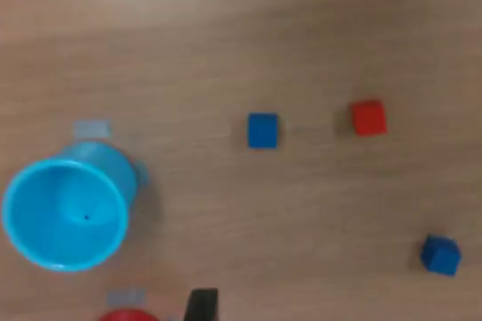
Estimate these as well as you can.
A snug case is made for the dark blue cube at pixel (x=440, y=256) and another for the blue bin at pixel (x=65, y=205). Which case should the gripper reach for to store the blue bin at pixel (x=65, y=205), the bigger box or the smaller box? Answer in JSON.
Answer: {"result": "the bigger box"}
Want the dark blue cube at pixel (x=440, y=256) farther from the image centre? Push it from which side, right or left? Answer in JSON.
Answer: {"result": "left"}
